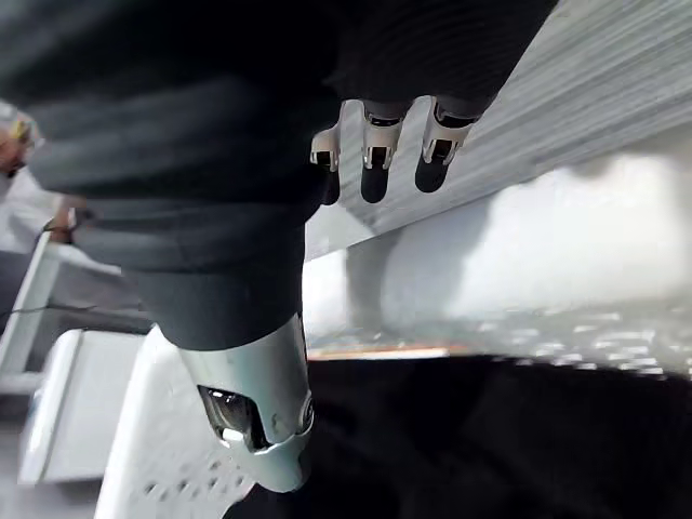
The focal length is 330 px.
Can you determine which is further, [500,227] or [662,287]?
[500,227]

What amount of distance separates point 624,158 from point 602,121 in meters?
0.586

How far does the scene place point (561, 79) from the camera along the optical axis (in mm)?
614

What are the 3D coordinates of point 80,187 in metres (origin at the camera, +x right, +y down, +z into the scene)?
(-0.036, -0.012, 0.046)

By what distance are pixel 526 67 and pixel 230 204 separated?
0.842m

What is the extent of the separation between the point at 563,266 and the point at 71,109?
0.139 metres

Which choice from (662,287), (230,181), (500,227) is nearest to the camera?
(230,181)

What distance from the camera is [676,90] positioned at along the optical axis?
477mm

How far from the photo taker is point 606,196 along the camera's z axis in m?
0.114

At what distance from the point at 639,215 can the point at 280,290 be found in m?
0.120

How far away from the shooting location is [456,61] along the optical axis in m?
0.061

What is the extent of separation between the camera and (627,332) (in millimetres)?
75

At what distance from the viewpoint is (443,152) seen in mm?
144

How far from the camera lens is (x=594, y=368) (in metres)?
0.078

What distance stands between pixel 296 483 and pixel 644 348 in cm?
9.1

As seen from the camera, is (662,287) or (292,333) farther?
(662,287)

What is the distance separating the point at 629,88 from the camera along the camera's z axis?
52.6cm

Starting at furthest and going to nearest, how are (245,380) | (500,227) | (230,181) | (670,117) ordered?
(670,117), (500,227), (245,380), (230,181)

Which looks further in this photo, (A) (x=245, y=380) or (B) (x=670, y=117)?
(B) (x=670, y=117)

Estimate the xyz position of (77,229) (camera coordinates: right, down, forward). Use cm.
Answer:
(-4.6, -0.8, 5.8)

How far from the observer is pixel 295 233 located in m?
0.059

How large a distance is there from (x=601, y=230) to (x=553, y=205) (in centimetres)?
1.8

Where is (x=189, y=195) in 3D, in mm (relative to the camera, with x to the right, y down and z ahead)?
(-22, -11, 48)
